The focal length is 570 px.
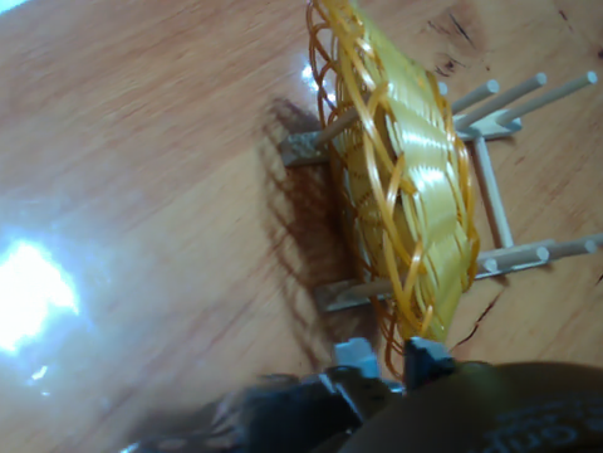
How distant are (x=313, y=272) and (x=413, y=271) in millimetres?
196

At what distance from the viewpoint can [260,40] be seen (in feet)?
1.43

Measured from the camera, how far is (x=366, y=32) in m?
0.24

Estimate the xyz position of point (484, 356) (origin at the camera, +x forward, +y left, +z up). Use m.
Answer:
(0.452, -0.144, -0.102)

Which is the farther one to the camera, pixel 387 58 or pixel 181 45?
pixel 181 45

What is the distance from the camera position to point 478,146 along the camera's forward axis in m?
0.48

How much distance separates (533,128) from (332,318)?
10.25 inches

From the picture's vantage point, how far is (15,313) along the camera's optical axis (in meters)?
0.34

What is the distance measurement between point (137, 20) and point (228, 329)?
0.742 feet

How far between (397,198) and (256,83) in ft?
0.78

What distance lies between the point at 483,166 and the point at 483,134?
27 mm

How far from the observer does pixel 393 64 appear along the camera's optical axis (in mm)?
240

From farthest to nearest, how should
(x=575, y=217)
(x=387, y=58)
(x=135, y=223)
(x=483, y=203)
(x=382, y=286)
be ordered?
(x=575, y=217) > (x=483, y=203) > (x=135, y=223) > (x=382, y=286) > (x=387, y=58)

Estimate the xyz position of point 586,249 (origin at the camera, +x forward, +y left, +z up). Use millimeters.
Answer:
(372, -183, -15)

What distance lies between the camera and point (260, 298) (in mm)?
398

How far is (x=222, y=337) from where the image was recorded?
1.258 ft

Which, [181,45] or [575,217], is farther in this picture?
[575,217]

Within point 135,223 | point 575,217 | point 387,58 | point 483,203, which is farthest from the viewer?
point 575,217

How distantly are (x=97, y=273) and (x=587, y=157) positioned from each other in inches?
17.22

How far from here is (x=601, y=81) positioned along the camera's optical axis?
21.90 inches

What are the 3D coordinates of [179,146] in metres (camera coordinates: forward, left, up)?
(0.398, 0.086, 0.056)

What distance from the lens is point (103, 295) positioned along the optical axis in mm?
362

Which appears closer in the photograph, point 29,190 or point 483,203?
point 29,190
